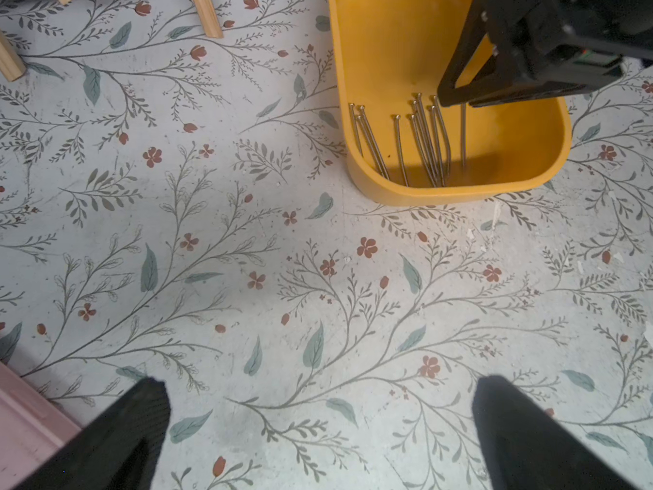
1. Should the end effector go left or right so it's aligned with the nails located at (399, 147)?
right
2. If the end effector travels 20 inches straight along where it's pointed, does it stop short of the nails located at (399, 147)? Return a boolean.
false
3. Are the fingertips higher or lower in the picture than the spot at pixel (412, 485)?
higher
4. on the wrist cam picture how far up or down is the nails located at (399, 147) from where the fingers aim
0.1 inches up
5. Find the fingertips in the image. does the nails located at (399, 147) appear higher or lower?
higher
